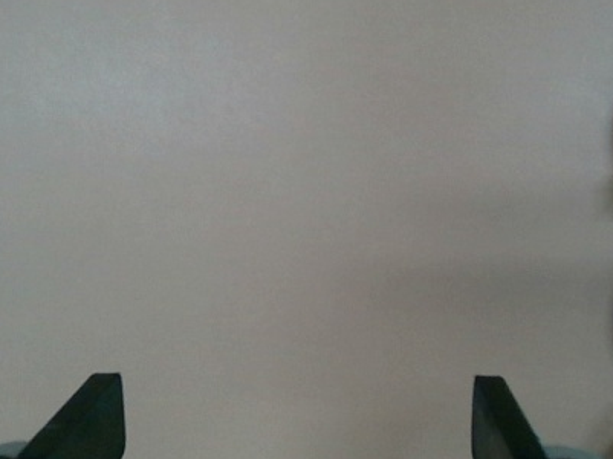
Estimate the true distance between pixel <430, 322> and pixel <329, 450>.
=> about 181 millimeters
What distance separates pixel <101, 146> from the camera?
=> about 625 millimeters
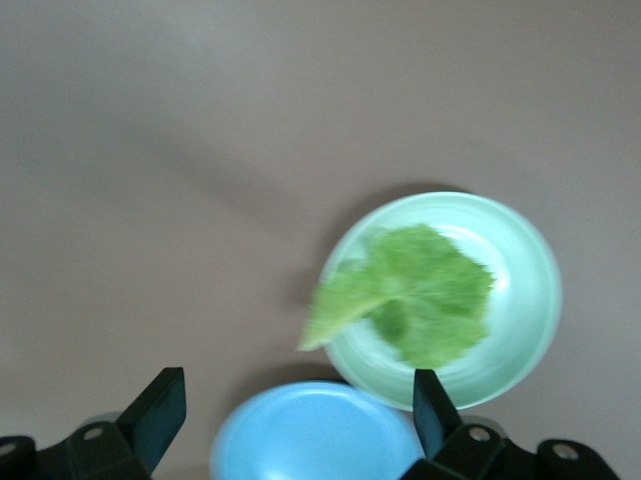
Estimate the true distance between pixel <216, 21> and pixel <459, 28>.
=> about 193 millimeters
What distance separates pixel <81, 311> from the camera?
=> about 366 millimeters
